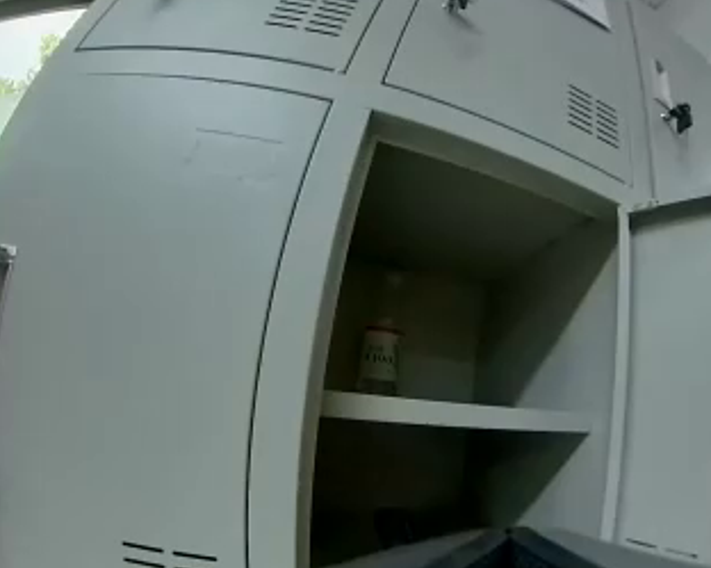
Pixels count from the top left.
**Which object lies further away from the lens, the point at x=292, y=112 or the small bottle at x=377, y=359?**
the small bottle at x=377, y=359

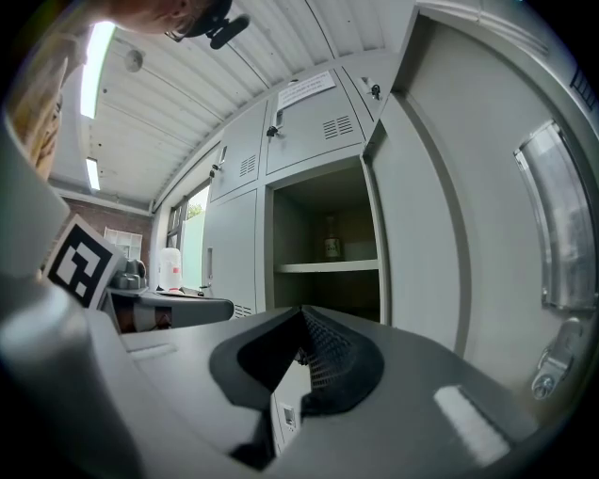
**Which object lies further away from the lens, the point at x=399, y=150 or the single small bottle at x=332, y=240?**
the single small bottle at x=332, y=240

